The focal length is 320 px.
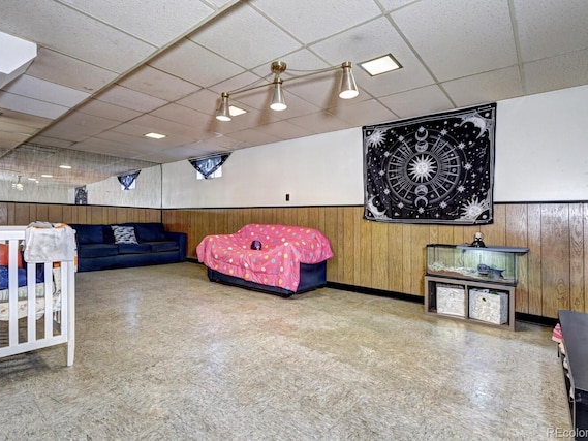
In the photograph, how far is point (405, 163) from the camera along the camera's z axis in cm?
408

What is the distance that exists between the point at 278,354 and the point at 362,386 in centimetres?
69

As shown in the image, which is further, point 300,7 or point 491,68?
point 491,68

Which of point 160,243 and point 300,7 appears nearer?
point 300,7

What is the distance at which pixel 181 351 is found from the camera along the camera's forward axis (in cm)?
243

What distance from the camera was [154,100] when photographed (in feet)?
11.5

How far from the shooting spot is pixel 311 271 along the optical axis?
4458mm

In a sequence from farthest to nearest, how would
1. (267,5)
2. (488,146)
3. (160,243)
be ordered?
(160,243), (488,146), (267,5)

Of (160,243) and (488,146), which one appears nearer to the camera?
(488,146)

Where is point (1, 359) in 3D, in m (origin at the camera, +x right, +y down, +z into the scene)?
(-2.14, 1.02, 2.26)

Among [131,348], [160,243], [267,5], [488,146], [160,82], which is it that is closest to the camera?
[267,5]

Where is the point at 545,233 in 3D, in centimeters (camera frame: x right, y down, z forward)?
(251, 13, 331)

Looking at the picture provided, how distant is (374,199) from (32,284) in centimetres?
371

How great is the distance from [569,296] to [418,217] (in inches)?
62.9

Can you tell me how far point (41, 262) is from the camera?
81.1 inches

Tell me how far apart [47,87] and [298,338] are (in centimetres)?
329

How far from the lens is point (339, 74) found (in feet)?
9.50

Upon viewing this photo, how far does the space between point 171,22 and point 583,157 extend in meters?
3.72

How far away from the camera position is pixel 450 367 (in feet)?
7.54

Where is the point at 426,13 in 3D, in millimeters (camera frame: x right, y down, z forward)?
(830, -1303, 2057)

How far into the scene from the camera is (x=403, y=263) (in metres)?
4.17

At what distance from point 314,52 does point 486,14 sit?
113 cm

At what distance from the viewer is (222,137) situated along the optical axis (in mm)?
5181
